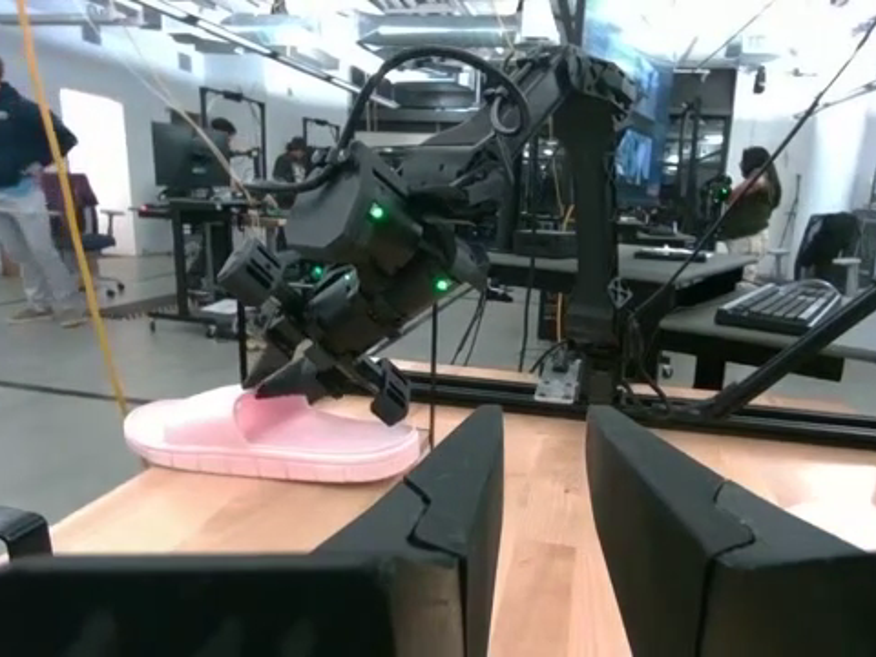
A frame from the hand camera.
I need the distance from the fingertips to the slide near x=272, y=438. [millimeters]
433 mm

